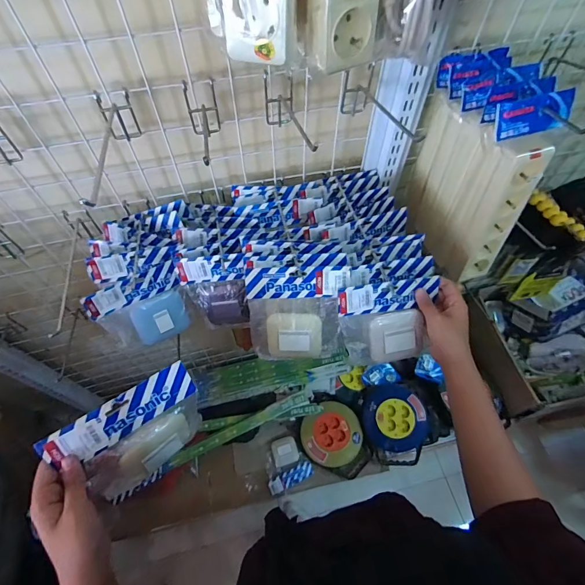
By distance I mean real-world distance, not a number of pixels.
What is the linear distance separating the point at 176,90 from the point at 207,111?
50 mm

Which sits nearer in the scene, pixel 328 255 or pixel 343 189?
pixel 328 255

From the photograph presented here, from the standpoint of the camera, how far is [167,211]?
596 mm

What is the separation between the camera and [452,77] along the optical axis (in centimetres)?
47.1

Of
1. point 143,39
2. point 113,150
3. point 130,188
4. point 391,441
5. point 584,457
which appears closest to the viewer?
point 143,39

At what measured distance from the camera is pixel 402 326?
0.504 m

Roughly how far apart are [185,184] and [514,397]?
117.6 centimetres

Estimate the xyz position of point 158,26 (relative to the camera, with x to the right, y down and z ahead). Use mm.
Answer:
(-161, -320, 425)

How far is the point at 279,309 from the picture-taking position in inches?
19.83

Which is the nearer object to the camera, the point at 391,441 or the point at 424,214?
the point at 424,214

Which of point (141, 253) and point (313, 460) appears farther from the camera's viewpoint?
point (313, 460)

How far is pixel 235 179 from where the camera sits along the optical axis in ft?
2.080

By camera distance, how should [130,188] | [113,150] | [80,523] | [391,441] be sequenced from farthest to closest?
[391,441], [130,188], [113,150], [80,523]

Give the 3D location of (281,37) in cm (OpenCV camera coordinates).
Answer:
(-1.0, -21.6, 29.8)

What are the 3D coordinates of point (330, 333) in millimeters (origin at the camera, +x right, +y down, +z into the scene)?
(57, 61, 530)

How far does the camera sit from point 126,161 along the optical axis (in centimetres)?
55.8

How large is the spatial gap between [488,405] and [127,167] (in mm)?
619

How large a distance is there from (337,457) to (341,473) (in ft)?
0.167

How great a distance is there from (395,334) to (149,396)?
333mm

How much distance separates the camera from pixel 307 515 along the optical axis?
51.61 inches

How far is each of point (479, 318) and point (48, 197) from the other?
125.5cm

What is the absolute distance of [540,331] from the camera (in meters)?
1.168

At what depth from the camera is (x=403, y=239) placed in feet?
1.740
